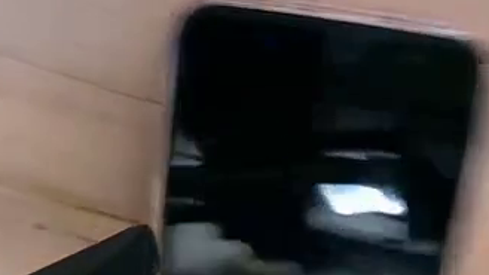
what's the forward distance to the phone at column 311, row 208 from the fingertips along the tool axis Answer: ~16 mm.
